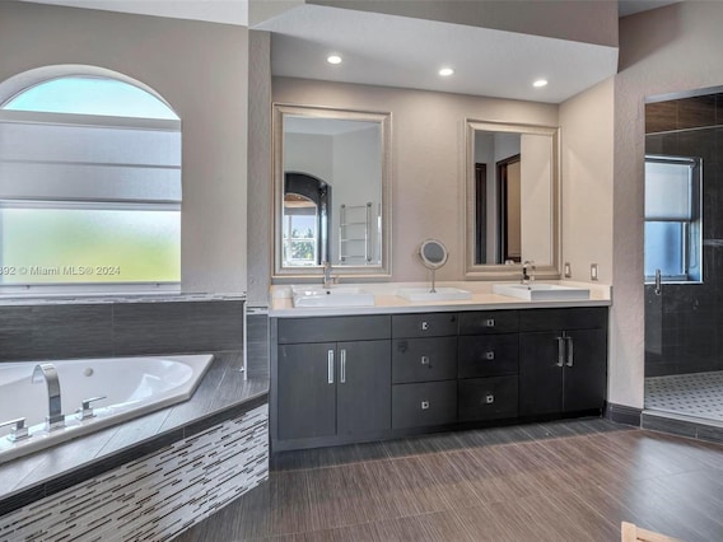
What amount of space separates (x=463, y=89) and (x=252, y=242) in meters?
2.09

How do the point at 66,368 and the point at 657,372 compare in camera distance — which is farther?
the point at 657,372

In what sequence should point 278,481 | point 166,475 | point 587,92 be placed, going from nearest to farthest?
point 166,475, point 278,481, point 587,92

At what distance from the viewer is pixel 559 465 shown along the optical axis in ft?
7.24

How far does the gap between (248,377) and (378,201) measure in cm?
158

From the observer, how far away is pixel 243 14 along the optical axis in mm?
2624

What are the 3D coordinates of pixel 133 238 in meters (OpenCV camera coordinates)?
(-1.60, -0.23, 2.79)

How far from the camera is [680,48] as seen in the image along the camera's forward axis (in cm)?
259

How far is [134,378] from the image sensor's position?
2401mm

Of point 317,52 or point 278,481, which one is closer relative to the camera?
point 278,481

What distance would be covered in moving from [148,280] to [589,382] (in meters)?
3.20

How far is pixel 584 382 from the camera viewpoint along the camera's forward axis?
2785mm

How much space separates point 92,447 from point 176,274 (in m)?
1.54

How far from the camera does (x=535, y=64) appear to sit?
267 cm

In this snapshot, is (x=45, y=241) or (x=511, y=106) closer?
(x=45, y=241)

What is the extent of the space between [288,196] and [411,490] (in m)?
2.05

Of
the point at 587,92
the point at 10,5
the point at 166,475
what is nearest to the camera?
the point at 166,475

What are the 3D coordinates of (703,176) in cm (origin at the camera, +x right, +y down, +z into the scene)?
(273, -76, 314)

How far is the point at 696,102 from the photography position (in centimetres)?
324

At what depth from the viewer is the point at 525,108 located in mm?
3310

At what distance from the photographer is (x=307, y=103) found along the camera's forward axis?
2901 mm

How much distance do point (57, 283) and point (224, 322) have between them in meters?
1.13

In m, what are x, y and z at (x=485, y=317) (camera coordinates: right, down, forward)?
(0.82, 0.31, 2.61)
